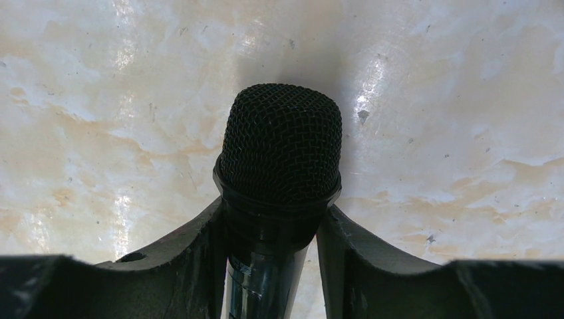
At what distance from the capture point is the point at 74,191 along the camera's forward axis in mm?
160

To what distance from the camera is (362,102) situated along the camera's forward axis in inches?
4.98

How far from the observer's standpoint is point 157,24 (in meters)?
0.118

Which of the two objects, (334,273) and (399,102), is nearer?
(334,273)

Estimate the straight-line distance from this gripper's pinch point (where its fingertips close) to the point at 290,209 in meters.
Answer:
0.051

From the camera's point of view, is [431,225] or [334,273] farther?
[431,225]

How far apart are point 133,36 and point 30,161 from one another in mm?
96

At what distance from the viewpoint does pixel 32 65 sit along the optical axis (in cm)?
12.9

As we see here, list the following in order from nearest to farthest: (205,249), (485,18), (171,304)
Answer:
(171,304) → (205,249) → (485,18)

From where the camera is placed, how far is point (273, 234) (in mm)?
105

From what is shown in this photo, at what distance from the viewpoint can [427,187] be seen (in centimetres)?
14.3

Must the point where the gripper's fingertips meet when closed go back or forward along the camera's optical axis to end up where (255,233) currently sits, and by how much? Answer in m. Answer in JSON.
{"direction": "back", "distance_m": 0.043}

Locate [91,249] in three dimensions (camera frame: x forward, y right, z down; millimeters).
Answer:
(180, -120, 56)

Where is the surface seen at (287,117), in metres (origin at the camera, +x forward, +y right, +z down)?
(0.092, 0.002, -0.014)

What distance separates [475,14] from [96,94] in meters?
0.164

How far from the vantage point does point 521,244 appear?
15.5 centimetres

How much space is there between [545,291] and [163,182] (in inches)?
6.01

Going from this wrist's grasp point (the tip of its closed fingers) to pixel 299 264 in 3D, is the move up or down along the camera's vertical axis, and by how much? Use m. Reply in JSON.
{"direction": "down", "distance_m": 0.024}

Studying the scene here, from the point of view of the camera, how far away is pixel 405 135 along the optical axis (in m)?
0.132

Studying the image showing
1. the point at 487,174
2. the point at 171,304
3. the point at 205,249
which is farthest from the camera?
the point at 487,174

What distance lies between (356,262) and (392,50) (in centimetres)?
8.7

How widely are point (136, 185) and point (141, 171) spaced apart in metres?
0.010

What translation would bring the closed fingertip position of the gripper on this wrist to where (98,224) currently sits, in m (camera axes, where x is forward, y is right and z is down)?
(0.021, -0.106, 0.017)

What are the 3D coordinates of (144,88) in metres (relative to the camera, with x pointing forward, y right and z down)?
(0.131, -0.063, -0.033)

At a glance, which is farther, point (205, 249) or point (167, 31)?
point (167, 31)

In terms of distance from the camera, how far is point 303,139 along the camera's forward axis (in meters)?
0.093

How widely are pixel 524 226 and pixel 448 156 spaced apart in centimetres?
6.3
